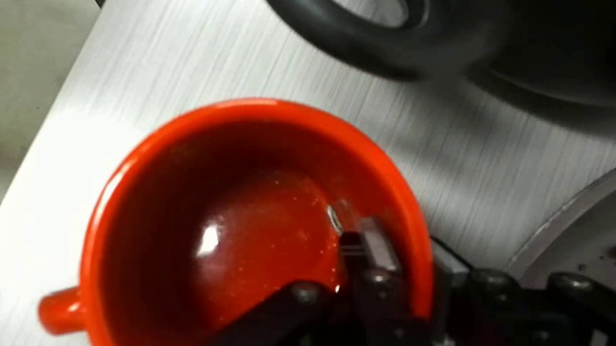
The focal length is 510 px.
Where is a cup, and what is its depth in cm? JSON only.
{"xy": [257, 223], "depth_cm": 20.7}
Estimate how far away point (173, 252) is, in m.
0.198
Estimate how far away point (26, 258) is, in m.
0.212
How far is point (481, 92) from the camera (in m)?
0.232
